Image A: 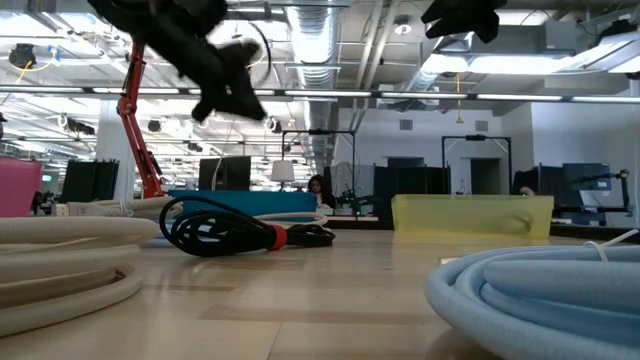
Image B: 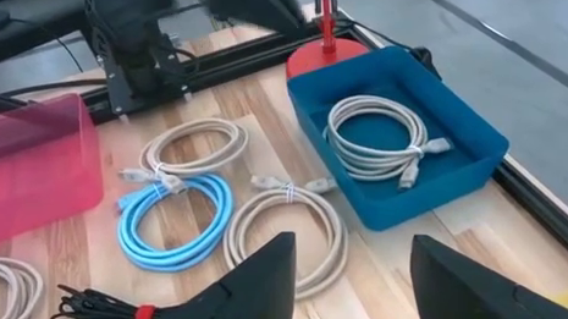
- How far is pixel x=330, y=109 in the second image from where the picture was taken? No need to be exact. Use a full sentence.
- As far as I can tell, pixel x=330, y=109 in the second image is 62 cm from the camera.
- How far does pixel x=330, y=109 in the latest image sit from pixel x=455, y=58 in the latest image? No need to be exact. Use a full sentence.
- The straight-line distance between pixel x=455, y=58 in the latest image and pixel x=330, y=109 in the latest image is 194 cm.
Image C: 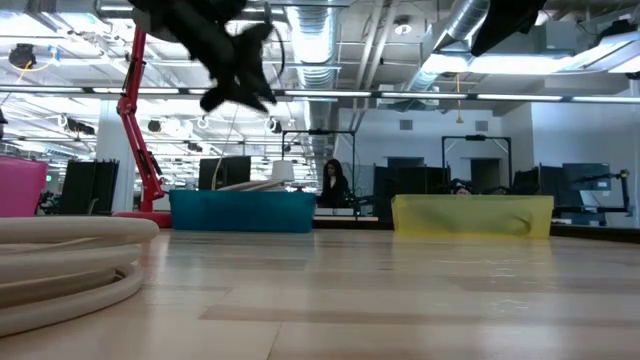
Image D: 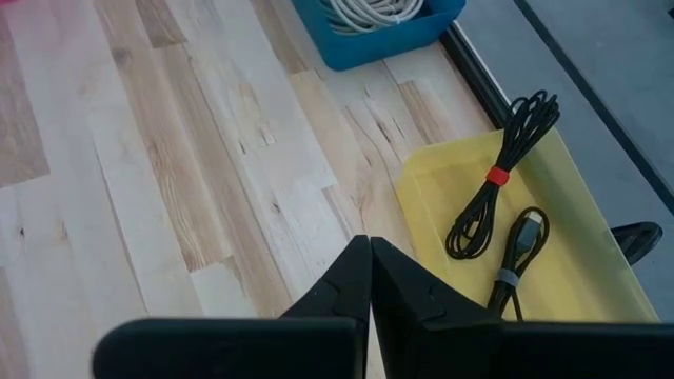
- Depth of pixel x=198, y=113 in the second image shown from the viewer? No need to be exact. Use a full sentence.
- Pixel x=198, y=113 in the second image shown is at a depth of 66 cm.
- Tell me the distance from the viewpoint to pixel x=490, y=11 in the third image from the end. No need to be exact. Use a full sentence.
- From where the picture was taken, pixel x=490, y=11 in the third image from the end is about 257 cm away.
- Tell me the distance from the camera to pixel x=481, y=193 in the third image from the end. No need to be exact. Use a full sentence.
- The z-distance from the camera to pixel x=481, y=193 in the third image from the end is 47 cm.
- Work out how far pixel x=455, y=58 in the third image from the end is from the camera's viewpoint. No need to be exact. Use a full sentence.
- Relative to the camera, pixel x=455, y=58 in the third image from the end sits at a depth of 225 cm.
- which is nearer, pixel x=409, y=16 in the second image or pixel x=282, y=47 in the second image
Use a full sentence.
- Of pixel x=409, y=16 in the second image and pixel x=282, y=47 in the second image, the shallower in depth is pixel x=282, y=47 in the second image.
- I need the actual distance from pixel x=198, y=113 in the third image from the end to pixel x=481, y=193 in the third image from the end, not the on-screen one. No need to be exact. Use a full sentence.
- The actual distance between pixel x=198, y=113 in the third image from the end and pixel x=481, y=193 in the third image from the end is close to 44 cm.
